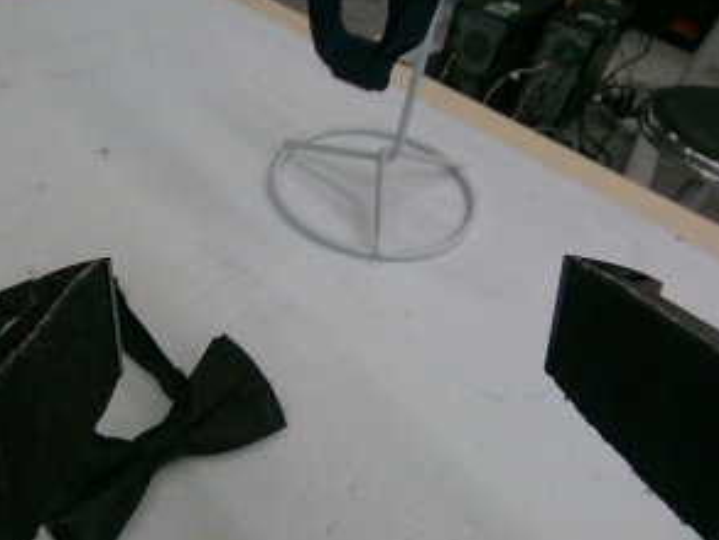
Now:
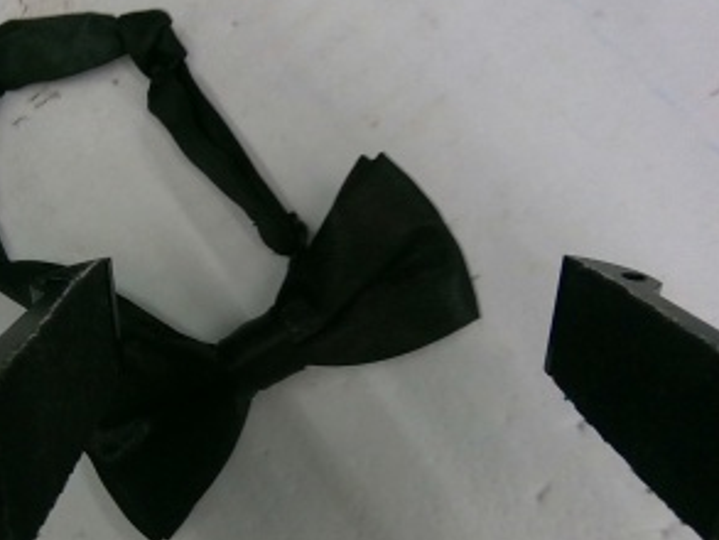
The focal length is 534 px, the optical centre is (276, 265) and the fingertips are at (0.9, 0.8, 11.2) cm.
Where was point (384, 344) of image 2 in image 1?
[230, 438]
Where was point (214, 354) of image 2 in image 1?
[131, 443]
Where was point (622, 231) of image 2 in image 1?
[364, 381]
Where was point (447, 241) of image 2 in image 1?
[264, 383]
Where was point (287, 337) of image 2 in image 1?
[174, 430]
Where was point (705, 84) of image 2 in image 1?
[402, 310]
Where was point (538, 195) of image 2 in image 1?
[318, 365]
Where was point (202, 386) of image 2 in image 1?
[122, 460]
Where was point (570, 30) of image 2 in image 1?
[331, 286]
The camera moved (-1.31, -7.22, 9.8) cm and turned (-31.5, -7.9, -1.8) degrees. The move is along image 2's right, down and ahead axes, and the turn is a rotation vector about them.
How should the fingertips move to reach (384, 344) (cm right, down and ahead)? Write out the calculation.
Same point in image 1: (230, 438)
Lens distortion: small
Without the rotation = (230, 438) rotated by (31.5, 7.9, 1.8) degrees = (305, 136)
Disparity in y = 136 - 344 = -208 px
Pixels from centre = 136 - 265 = -129 px
Depth = (focal length · move down - pixels from centre · move ahead) / disparity = (534 · (-7.22) - (-129) · 9.8) / (-208) = (-3855.48 - (-1264.2)) / (-208) = -2591.28 / (-208) = 12.5 cm
Right of the camera = (x - centre x) · depth / focal length = (384 - 276) · 12.5 / 534 = 2.5 cm
Down from the camera = (y - centre y) · depth / focal length = (344 - 265) · 12.5 / 534 = 1.8 cm
From the fingertips = (right, down, depth) - fingertips = (2.5, 1.8, 12.5) - (0.9, 0.8, 11.2) = (1.6, 1.0, 1.3) cm
Would the fingertips close on that exact spot? maybe
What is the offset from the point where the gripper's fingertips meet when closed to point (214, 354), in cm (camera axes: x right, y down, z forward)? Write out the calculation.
Same point in image 1: (131, 443)
Lens distortion: small
Without the rotation = (131, 443) rotated by (31.5, 7.9, 1.8) degrees = (211, 137)
Disparity in y = 137 - 354 = -217 px
Pixels from centre = 137 - 265 = -128 px
Depth = (focal length · move down - pixels from centre · move ahead) / disparity = (534 · (-7.22) - (-128) · 9.8) / (-217) = (-3855.48 - (-1254.4)) / (-217) = -2601.08 / (-217) = 12.0 cm
Right of the camera = (x - centre x) · depth / focal length = (214 - 276) · 12.0 / 534 = -1.4 cm
Down from the camera = (y - centre y) · depth / focal length = (354 - 265) · 12.0 / 534 = 2.0 cm
From the fingertips = (right, down, depth) - fingertips = (-1.4, 2.0, 12.0) - (0.9, 0.8, 11.2) = (-2.3, 1.2, 0.8) cm
Would the fingertips close on that exact spot? maybe
